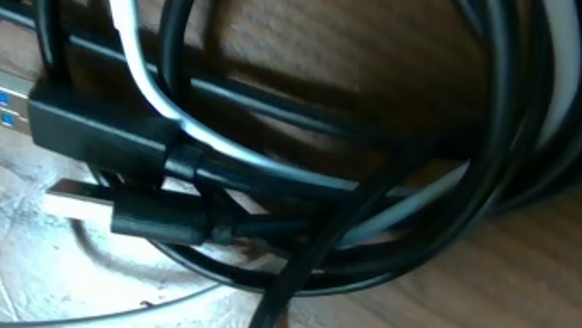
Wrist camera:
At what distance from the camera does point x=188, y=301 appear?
About 0.127 m

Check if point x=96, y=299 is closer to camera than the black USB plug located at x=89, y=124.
No

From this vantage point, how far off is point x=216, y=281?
About 0.120 m

